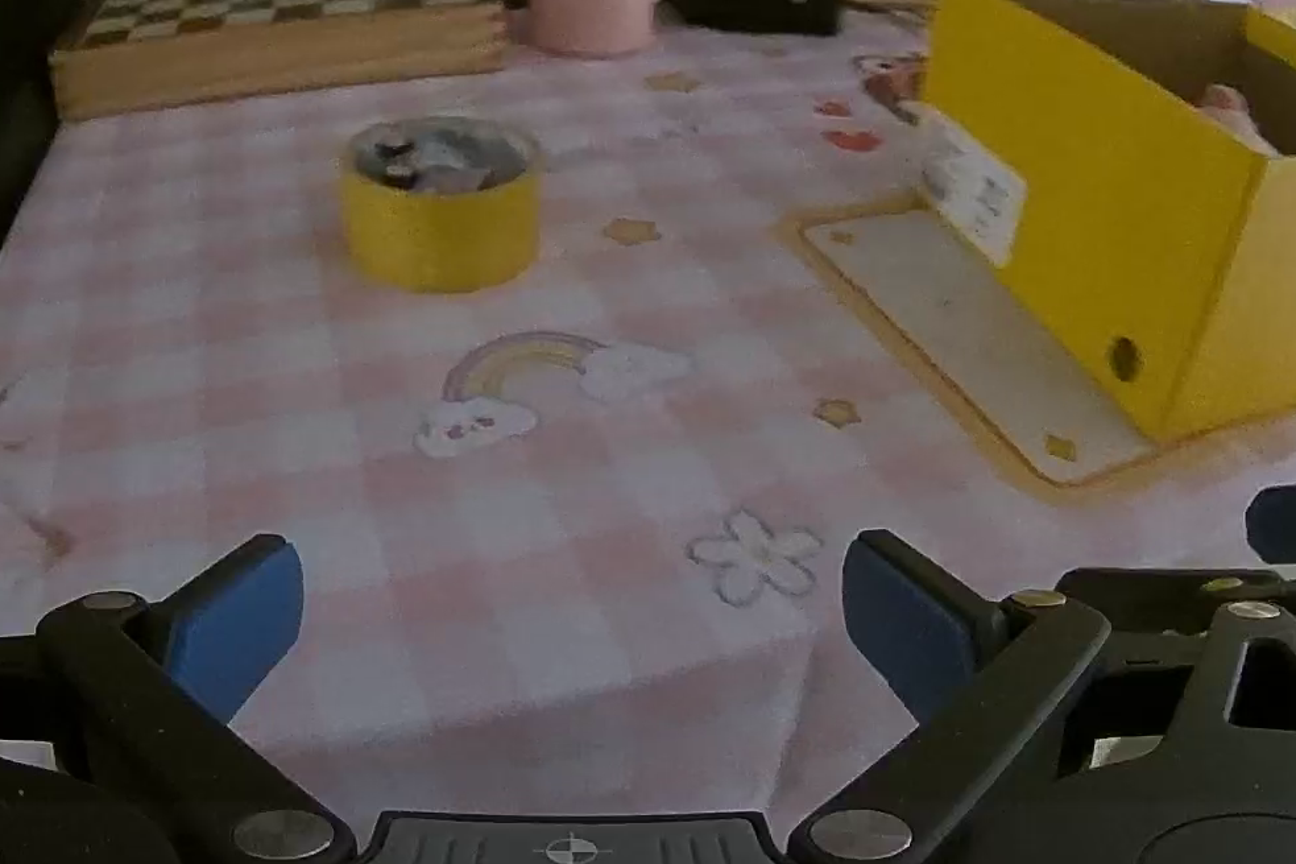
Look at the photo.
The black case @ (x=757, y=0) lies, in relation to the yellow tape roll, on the right side of it in the image.
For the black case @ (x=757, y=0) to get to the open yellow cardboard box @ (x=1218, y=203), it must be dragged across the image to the right.
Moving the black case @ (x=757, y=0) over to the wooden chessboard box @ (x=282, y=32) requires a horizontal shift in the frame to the left.
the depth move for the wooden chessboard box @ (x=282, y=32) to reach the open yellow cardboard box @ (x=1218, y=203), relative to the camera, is closer
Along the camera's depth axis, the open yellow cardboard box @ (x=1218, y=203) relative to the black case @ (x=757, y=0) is closer.
